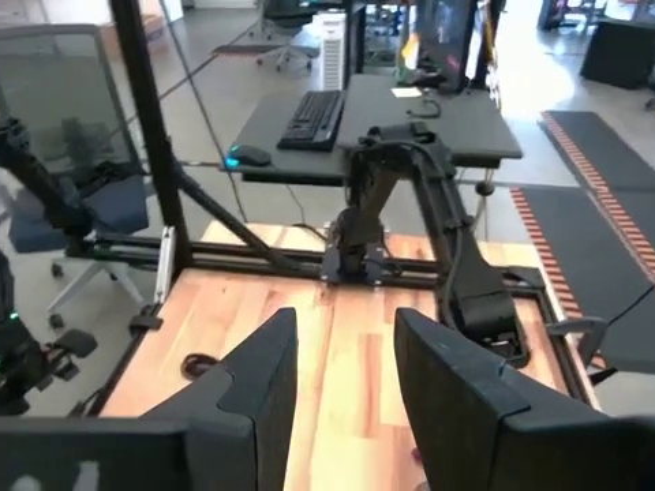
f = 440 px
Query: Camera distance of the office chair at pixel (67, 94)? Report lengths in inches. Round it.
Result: Close to 70 in.
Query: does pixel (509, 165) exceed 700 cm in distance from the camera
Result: No.
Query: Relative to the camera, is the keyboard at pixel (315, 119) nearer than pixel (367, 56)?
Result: Yes.
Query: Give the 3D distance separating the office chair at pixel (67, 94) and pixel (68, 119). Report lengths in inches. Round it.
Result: Around 4 in.
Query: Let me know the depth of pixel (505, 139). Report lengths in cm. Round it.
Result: Somewhere near 116 cm.
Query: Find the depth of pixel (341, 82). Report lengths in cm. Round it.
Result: About 343 cm.
